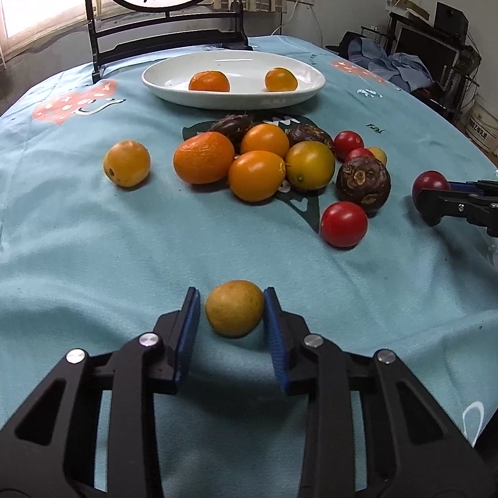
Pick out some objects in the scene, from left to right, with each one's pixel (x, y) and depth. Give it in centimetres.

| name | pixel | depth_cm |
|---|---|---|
| white oval plate | [168, 79] | 31.7 |
| orange citrus fruit | [204, 158] | 15.9 |
| orange citrus fruit | [215, 81] | 23.0 |
| orange citrus fruit | [255, 176] | 15.4 |
| orange citrus fruit | [265, 137] | 17.4 |
| orange citrus fruit | [277, 79] | 26.2 |
| dark brown round vegetable | [365, 181] | 15.4 |
| blue cloth | [407, 72] | 76.0 |

